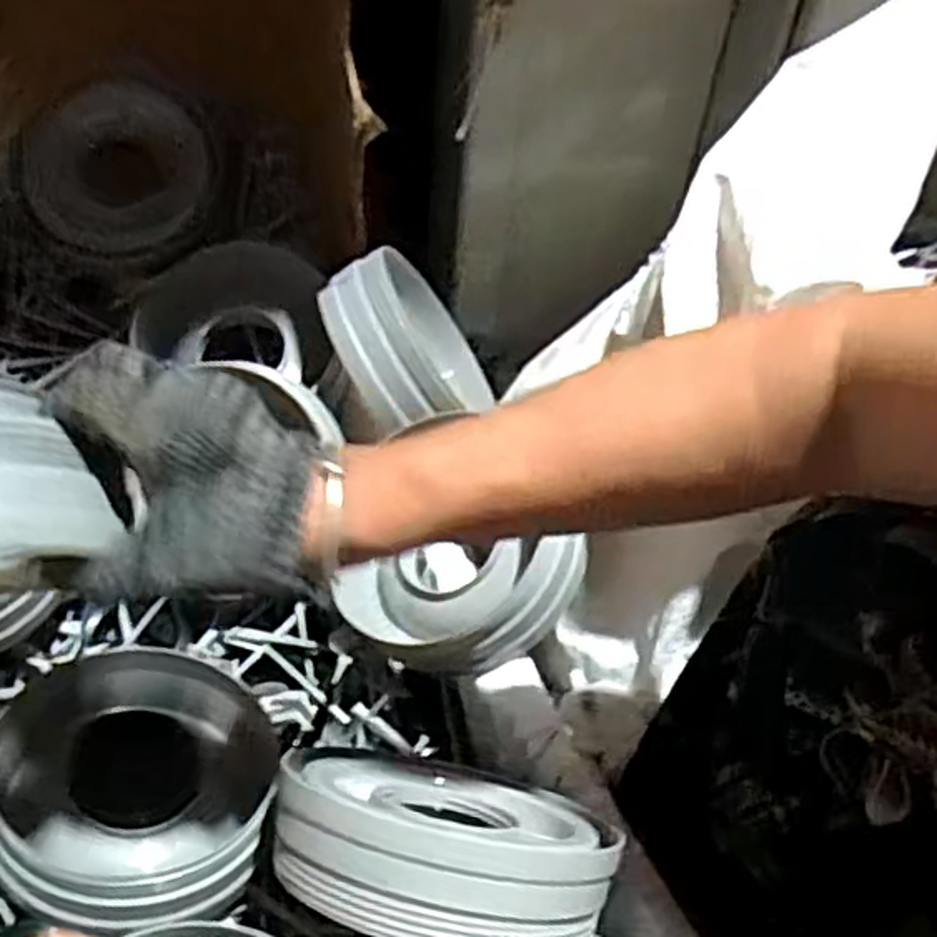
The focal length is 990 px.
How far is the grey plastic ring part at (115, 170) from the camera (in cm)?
76.5
